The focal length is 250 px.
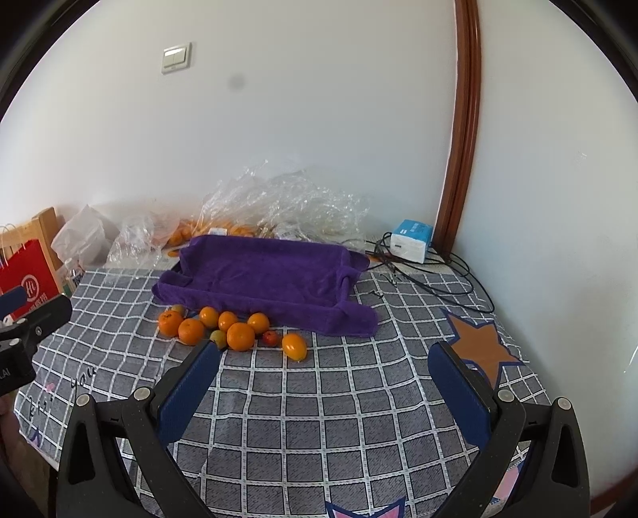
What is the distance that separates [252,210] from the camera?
1.940ft

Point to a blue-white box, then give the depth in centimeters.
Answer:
(412, 240), 54.4 centimeters

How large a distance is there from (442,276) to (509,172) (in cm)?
30.5

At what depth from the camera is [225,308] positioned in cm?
36.0

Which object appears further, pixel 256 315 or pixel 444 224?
pixel 444 224

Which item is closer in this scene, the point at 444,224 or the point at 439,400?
the point at 439,400

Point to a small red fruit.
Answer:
(271, 338)

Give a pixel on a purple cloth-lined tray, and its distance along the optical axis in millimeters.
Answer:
(267, 275), 464 millimeters

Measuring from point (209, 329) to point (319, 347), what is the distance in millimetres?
167

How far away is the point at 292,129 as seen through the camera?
1.779 feet

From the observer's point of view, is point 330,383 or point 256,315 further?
point 256,315

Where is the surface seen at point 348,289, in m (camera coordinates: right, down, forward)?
(0.040, 0.031, 0.403)

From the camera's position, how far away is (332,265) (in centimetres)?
50.5

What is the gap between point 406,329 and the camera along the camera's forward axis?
36.6cm

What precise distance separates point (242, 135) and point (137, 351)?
21.20 inches

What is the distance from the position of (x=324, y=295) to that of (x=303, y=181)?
319mm

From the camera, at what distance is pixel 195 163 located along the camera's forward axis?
553mm

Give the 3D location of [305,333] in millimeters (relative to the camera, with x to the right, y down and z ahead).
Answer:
(-28, 93, 356)

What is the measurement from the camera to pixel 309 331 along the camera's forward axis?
14.15 inches

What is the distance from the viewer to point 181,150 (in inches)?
20.75
